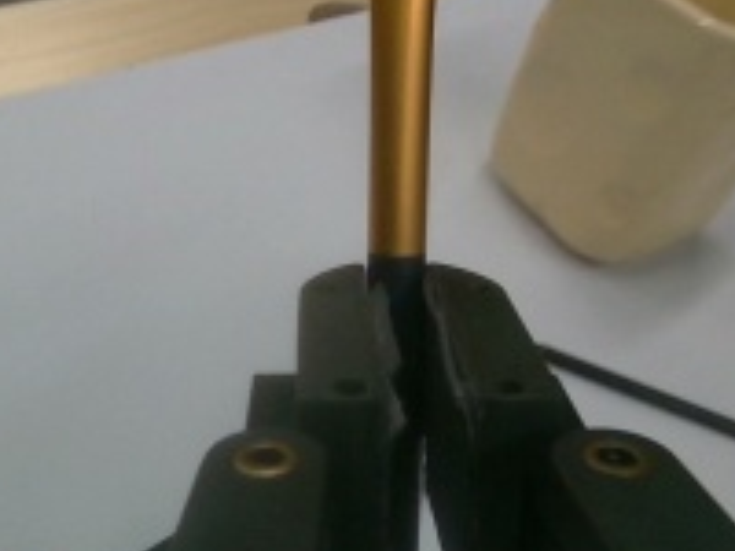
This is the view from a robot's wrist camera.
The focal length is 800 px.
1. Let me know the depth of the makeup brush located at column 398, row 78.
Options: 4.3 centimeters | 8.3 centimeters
8.3 centimeters
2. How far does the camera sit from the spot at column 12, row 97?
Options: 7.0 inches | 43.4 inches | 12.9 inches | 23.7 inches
12.9 inches
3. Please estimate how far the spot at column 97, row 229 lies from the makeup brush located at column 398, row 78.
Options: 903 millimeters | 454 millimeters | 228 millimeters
228 millimeters
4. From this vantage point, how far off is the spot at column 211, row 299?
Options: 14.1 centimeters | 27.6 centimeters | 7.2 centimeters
27.6 centimeters
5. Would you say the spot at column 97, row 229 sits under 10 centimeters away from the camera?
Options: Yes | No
No
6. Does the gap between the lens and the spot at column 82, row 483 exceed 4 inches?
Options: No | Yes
Yes
